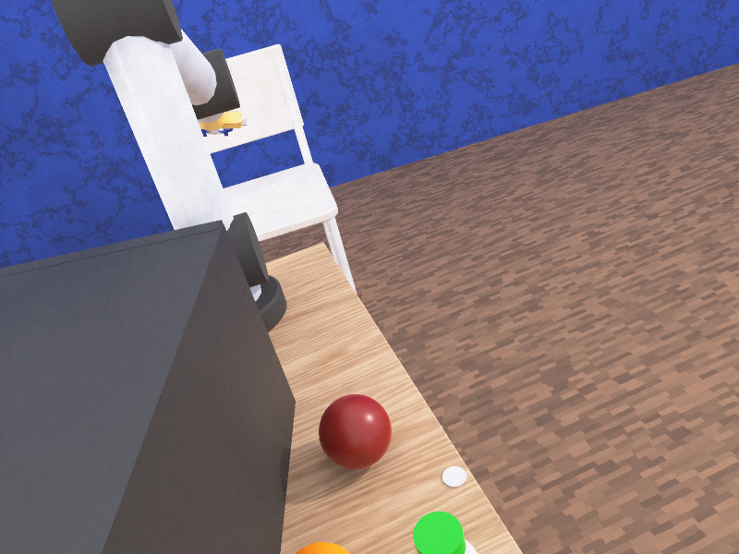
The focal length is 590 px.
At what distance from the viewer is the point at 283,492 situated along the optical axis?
0.54 metres

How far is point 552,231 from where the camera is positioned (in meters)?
2.18

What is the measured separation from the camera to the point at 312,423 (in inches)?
24.00

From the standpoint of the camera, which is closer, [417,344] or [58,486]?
[58,486]

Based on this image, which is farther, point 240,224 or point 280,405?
point 240,224

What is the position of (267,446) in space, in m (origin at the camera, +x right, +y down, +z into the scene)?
(-0.089, 0.148, 0.518)

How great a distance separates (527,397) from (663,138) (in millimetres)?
1642

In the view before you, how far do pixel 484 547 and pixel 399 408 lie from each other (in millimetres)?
170

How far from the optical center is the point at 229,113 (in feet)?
3.61

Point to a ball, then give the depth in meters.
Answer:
[355, 431], 0.510 meters

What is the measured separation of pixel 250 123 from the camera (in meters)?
1.90

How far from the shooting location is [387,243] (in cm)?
238.0

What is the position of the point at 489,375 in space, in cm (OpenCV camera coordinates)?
(33.2, 27.3, 165.1)

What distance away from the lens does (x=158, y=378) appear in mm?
359

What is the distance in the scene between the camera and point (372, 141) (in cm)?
289.6

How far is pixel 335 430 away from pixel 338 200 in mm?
2354

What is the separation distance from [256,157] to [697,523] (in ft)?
7.46

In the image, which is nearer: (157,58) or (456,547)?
(456,547)

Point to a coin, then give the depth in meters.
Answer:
[454, 476], 0.516 meters
